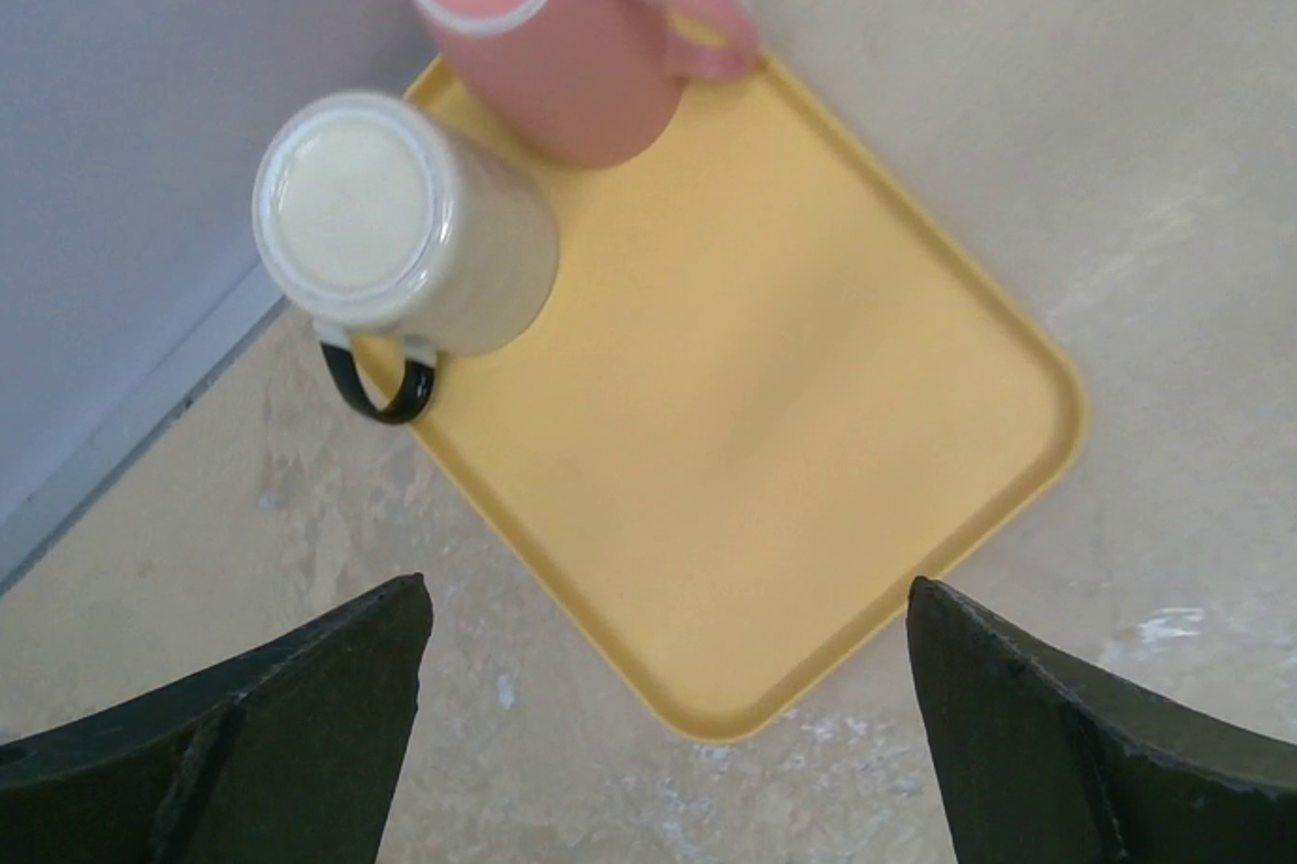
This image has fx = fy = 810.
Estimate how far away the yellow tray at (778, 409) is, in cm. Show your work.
True size: about 22.4 cm
Edge pixels: (475, 502), (874, 160)
Size in the image = sqrt((874 - 475)^2 + (502 - 160)^2) = 526 px
Depth = focal length * true size / size in the image = 810 * 22.4 / 526 = 34.5 cm
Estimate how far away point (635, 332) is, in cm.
34.9
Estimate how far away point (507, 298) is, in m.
0.325
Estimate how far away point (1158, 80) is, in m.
0.309
